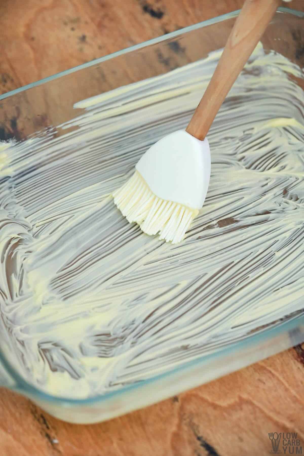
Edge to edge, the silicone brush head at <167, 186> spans 4.9 centimetres.
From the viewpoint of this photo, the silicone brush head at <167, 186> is 40.8 centimetres away.
